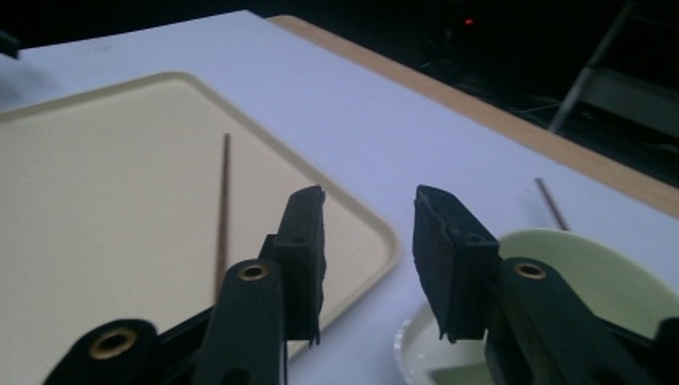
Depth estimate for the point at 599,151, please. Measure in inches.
62.8 inches
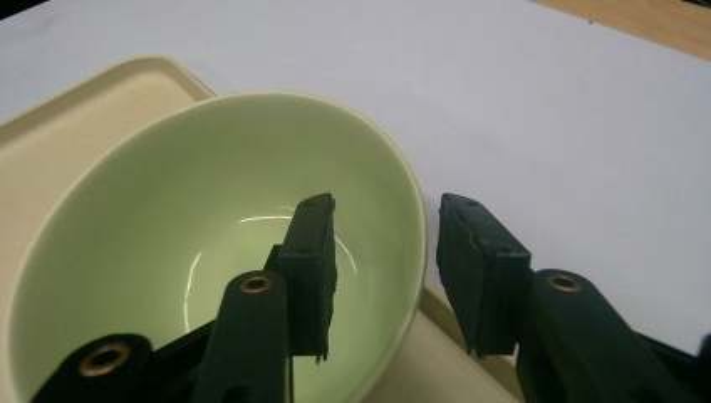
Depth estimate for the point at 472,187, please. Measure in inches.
7.3 inches
